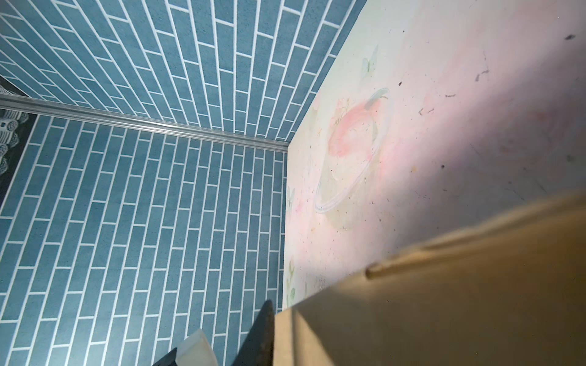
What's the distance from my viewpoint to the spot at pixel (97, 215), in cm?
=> 65.2cm.
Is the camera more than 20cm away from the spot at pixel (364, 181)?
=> Yes.
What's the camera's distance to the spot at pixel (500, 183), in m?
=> 0.143m.
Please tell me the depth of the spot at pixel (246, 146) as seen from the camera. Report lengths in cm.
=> 85.0cm.
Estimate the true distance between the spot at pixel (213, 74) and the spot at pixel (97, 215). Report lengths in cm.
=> 55.8cm.
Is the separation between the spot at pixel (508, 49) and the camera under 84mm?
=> No.
